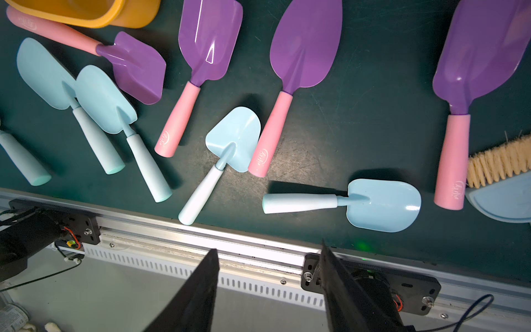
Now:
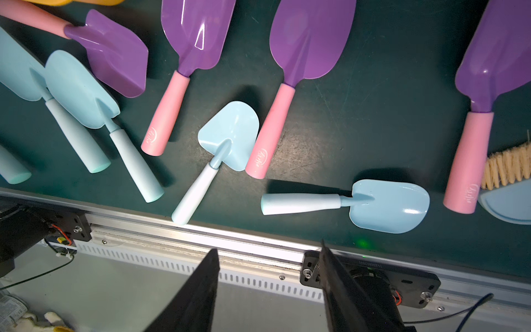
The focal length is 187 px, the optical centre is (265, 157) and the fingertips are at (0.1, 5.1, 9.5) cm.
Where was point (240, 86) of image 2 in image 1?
[244, 95]
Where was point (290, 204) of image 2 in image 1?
[290, 203]
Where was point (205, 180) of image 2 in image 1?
[211, 181]
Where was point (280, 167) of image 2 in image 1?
[280, 168]
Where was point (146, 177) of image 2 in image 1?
[156, 178]
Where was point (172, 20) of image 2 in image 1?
[187, 39]
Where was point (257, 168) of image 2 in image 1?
[258, 166]
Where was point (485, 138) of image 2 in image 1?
[465, 138]
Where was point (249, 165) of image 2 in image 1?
[252, 164]
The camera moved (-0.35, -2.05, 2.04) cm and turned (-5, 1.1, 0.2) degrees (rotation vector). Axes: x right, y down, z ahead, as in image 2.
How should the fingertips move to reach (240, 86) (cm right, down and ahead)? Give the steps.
Same point in image 1: (244, 95)
Lens distortion: small
Without the rotation = (244, 95) rotated by (5, -1.1, -0.2) degrees = (239, 76)
Disparity in y = 76 - 86 = -10 px
Pixels from centre = 76 - 157 = -81 px
Depth = (focal length · move down - pixels from centre · move ahead) / disparity = (187 · (-2.05) - (-81) · 2.04) / (-10) = (-383.35 - (-165.24)) / (-10) = -218.11 / (-10) = 21.8 cm
Right of the camera ≈ -2.9 cm
Down from the camera ≈ -7.7 cm
Offset = (right, down, depth) - fingertips = (-2.9, -7.7, 21.8) - (0.1, 5.1, 9.5) = (-3.0, -12.8, 12.3) cm
Is that point where the fingertips would close? no
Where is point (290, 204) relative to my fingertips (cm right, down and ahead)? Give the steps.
Same point in image 1: (290, 203)
Lens distortion: small
Without the rotation = (290, 203) rotated by (5, -1.1, -0.2) degrees = (286, 186)
Disparity in y = 186 - 204 = -18 px
Pixels from centre = 186 - 157 = 29 px
Depth = (focal length · move down - pixels from centre · move ahead) / disparity = (187 · (-2.05) - 29 · 2.04) / (-18) = (-383.35 - 59.16) / (-18) = -442.51 / (-18) = 24.6 cm
Right of the camera ≈ 3.4 cm
Down from the camera ≈ 5.7 cm
Offset = (right, down, depth) - fingertips = (3.4, 5.7, 24.6) - (0.1, 5.1, 9.5) = (3.3, 0.6, 15.1) cm
Is that point where the fingertips would close? no
